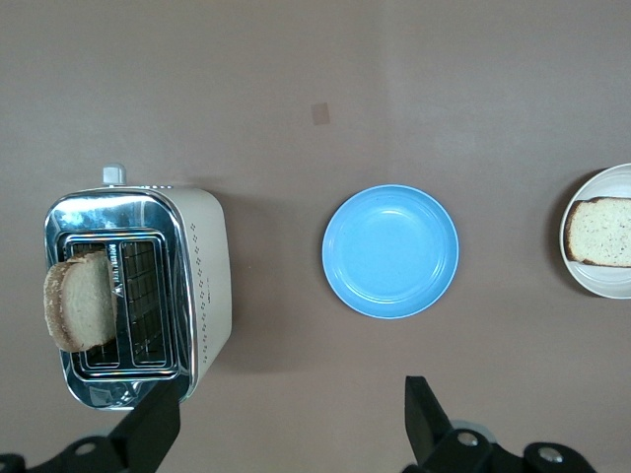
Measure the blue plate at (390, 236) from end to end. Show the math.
Physical size: about 19.8 cm
Edge pixels: (322, 252), (457, 252)
Apparent size = 457 - 322 = 135 px
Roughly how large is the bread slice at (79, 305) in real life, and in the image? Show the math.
Physical size: about 9.7 cm
Edge pixels: (73, 256), (85, 349)
Apparent size = sqrt((85 - 73)^2 + (349 - 256)^2) = 94 px
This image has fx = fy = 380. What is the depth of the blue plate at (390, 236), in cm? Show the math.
Depth = focal length * physical size / apparent size = 380 * 19.8 / 135 = 55.7 cm
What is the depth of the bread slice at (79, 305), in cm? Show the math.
Depth = focal length * physical size / apparent size = 380 * 9.7 / 94 = 39.2 cm
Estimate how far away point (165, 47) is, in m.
0.545
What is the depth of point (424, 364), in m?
0.606
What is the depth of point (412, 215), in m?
0.563
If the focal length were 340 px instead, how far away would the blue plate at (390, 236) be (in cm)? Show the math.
Depth = focal length * physical size / apparent size = 340 * 19.8 / 135 = 49.9 cm
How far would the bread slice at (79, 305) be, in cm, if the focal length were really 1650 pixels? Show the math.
Depth = focal length * physical size / apparent size = 1650 * 9.7 / 94 = 170.3 cm
